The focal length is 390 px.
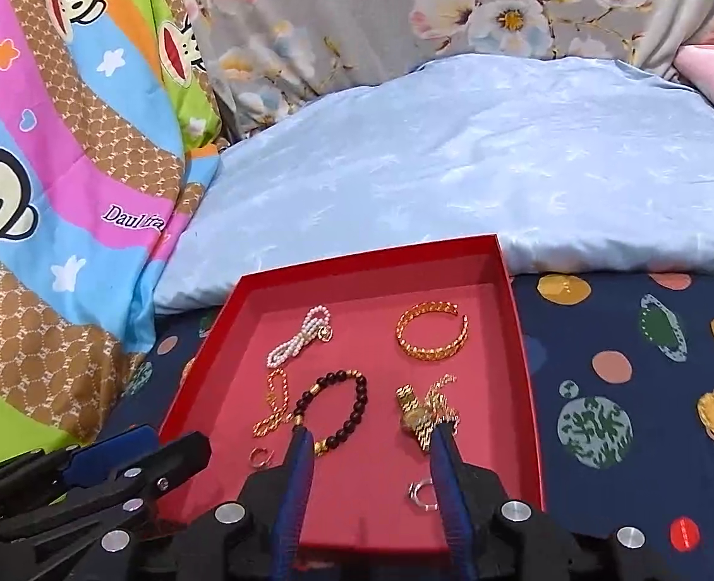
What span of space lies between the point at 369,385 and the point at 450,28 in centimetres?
95.6

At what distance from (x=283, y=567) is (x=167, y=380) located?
35.2 cm

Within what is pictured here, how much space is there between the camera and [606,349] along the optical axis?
9.42 inches

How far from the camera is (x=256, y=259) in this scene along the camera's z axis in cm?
40.9

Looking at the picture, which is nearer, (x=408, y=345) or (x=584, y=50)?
(x=408, y=345)

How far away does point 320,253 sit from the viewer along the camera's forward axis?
0.384 meters

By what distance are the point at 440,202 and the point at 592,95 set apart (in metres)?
0.574

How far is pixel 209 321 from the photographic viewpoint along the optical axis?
0.426 metres

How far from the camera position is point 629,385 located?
0.692 feet

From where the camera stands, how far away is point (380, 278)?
0.345 m

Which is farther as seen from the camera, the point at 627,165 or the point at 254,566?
the point at 627,165

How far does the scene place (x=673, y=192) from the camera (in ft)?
1.043

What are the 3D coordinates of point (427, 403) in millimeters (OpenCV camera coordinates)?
(47, 74, 248)

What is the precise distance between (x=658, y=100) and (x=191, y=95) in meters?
1.060

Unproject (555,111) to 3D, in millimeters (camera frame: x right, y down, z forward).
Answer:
(348, -334, 589)

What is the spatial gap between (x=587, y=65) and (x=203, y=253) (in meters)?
0.984

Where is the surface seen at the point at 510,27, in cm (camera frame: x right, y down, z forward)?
(37.6, -68.9, 78.1)

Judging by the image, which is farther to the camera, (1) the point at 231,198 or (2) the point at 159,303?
(1) the point at 231,198

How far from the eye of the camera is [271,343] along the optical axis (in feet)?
1.151

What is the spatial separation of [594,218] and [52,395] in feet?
1.902

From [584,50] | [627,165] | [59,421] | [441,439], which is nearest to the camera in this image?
[441,439]

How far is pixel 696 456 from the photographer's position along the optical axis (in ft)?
0.504

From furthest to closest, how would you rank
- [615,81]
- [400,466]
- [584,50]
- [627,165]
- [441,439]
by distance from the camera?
[584,50] → [615,81] → [627,165] → [400,466] → [441,439]
